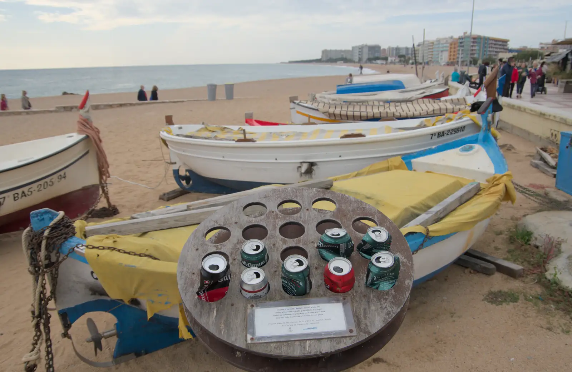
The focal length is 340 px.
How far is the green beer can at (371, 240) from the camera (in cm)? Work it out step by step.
Edges: (384, 228), (365, 258)
Actual size ≈ 19.4 cm
Size in the image = √((384 - 365)² + (258 - 228)²) = 36 px
Depth = focal length · actual size / size in the image = 340 · 19.4 / 36 = 183.2 cm
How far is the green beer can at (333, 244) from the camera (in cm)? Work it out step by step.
Edges: (317, 245), (353, 245)
Actual size ≈ 19.5 cm
Size in the image = 353 - 317 = 36 px
Depth = focal length · actual size / size in the image = 340 · 19.5 / 36 = 184.2 cm
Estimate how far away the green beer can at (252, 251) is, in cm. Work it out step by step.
Edges: (254, 239), (254, 267)
Actual size ≈ 14.8 cm
Size in the image = 267 - 239 = 28 px
Depth = focal length · actual size / size in the image = 340 · 14.8 / 28 = 179.7 cm
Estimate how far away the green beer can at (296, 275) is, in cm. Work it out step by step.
Edges: (296, 254), (296, 296)
Actual size ≈ 20.4 cm
Size in the image = 296 - 254 = 42 px
Depth = focal length · actual size / size in the image = 340 · 20.4 / 42 = 165.1 cm
